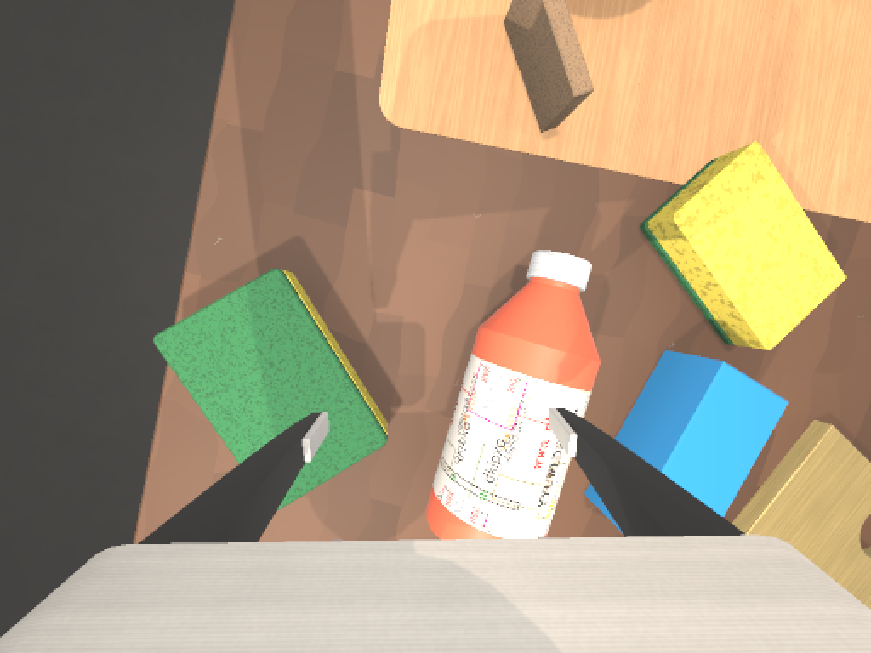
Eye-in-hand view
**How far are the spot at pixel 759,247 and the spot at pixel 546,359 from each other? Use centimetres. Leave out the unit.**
15.1

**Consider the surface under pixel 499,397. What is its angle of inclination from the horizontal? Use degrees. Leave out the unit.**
41

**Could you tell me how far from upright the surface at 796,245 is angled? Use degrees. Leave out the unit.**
90

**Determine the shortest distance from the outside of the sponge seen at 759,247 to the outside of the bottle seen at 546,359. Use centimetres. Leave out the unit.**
5.7

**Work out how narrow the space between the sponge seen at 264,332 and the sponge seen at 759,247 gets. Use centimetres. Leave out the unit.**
19.3

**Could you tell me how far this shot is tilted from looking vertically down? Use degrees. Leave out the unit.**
9

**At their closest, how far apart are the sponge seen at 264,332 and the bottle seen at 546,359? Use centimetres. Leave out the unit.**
3.0

